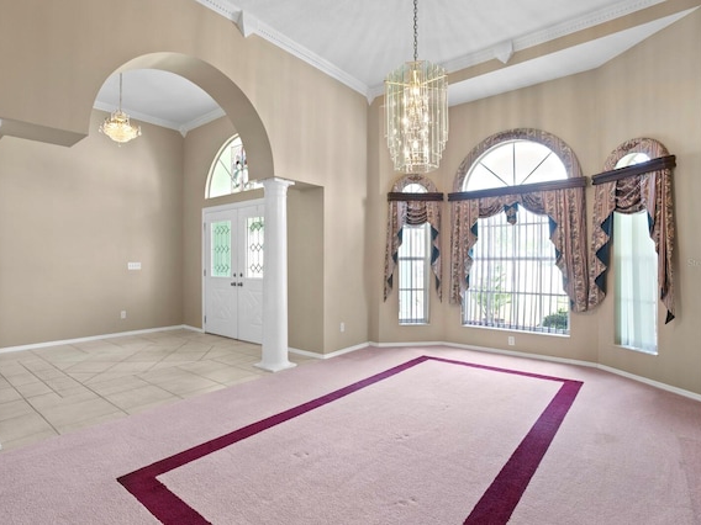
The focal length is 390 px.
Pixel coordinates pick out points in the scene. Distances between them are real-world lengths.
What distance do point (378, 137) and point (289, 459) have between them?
4802mm

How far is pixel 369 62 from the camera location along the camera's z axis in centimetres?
529

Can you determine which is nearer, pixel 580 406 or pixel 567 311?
pixel 580 406

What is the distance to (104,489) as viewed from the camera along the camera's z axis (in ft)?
7.36

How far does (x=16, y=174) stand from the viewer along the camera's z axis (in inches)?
222

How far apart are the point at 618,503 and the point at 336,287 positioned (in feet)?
12.7

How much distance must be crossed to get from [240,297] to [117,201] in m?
2.79

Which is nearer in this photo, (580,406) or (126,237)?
(580,406)

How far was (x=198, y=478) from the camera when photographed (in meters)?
2.37

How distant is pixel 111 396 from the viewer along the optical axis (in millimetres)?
3805

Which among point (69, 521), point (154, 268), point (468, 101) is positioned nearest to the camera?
point (69, 521)

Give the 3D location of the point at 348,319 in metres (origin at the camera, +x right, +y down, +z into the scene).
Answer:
(-0.03, 0.85, 5.78)

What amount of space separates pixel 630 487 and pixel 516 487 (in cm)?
66

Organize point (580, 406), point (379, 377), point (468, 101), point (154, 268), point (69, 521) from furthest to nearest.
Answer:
point (154, 268), point (468, 101), point (379, 377), point (580, 406), point (69, 521)

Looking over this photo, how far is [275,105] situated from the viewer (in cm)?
464

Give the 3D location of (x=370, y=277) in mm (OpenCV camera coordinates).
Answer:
(312, 241, 6113)

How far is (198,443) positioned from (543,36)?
5530mm

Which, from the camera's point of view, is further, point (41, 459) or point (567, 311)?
point (567, 311)

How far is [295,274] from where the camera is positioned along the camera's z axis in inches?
223

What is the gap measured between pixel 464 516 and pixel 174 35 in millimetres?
4373

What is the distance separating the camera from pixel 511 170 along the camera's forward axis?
5636mm

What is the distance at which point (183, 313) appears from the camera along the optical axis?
7771 mm

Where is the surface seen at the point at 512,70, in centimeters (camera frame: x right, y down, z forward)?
(206, -244, 504)
